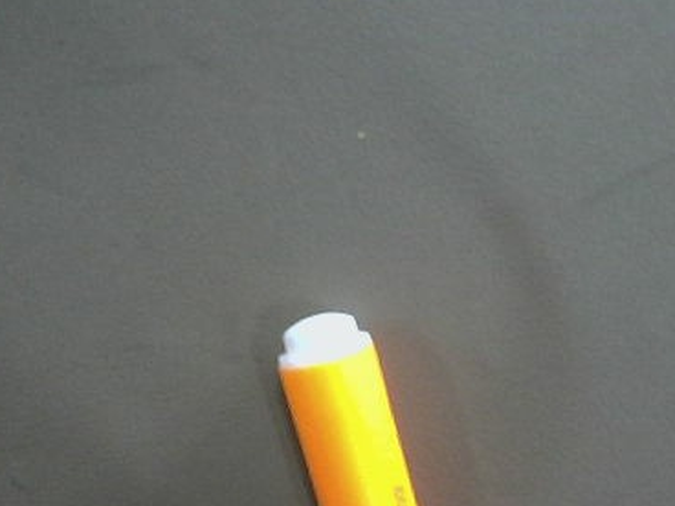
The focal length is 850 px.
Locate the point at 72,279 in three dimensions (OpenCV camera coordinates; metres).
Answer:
(-0.045, 0.005, 0.148)

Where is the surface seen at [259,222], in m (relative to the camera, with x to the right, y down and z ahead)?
(-0.013, -0.005, 0.146)

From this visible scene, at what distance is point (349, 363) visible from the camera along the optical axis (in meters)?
0.133

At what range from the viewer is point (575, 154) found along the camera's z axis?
0.143 meters

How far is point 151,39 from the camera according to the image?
14.6 centimetres

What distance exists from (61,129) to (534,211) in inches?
3.16

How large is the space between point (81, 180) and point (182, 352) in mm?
33

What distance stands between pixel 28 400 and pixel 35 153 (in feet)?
0.138

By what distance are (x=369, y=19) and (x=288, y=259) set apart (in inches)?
1.65

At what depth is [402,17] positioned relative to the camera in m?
0.143

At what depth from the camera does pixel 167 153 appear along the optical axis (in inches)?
5.75

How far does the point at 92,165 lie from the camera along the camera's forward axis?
0.482ft

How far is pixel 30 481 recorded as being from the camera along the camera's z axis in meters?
0.149

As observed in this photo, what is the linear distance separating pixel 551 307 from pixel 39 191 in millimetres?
89

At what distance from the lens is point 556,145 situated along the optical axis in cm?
14.3

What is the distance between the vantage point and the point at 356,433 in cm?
13.4

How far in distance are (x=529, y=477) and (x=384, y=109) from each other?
0.068 metres

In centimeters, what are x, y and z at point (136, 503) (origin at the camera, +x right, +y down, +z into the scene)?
(-3.5, 4.4, 14.8)
